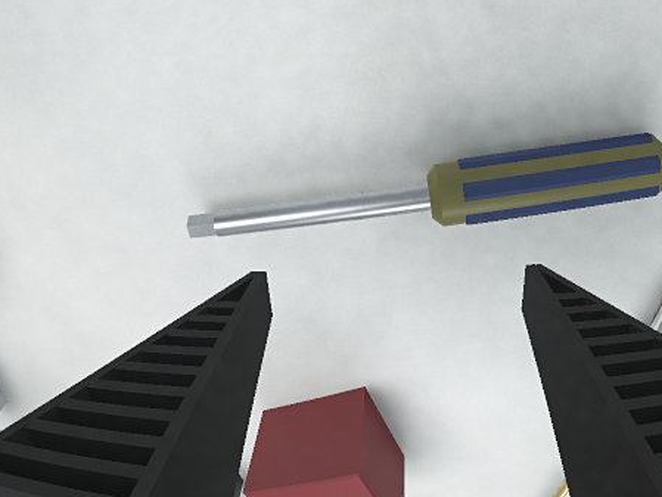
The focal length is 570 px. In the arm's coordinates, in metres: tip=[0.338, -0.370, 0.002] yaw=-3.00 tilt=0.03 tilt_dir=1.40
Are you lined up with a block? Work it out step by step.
Block: at (326, 463)
Going straight down, the gripper lands at: (395, 213)
Gap right in the image ~ -0.027 m
Gap up in the image ~ -0.088 m
Image right, in the arm's axes = (cos(yaw), sin(yaw)) = (cos(-3.00), sin(-3.00)) = (-0.990, -0.141)
Image up, in the arm's axes = (-sin(yaw), cos(yaw)) = (0.141, -0.990)
Move = gap right * image right + gap up * image up = -0.027 * (-0.990, -0.141) + (-0.088) * (0.141, -0.990) = (0.014, 0.091) m
Target = tip + move = (0.338, -0.370) + (0.014, 0.091) = (0.352, -0.279) m
Distance to move = sqrt(0.014**2 + 0.091**2) = 0.092 m
Lined up (within 0.02 m)? 0.092 >= 0.02, so no
